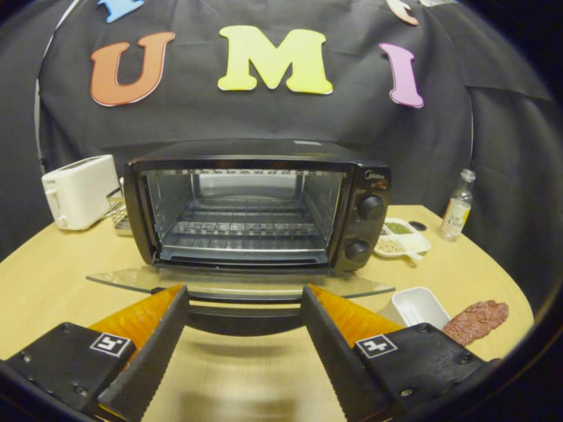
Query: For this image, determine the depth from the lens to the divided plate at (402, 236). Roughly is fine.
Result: 17 inches.
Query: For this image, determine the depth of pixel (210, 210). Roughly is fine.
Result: 17 inches.
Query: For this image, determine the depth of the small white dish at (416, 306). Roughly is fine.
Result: 10 inches.
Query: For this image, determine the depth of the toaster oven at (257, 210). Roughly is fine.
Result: 18 inches.
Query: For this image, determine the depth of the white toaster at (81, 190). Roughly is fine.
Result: 13 inches.
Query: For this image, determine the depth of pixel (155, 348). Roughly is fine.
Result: 3 inches.
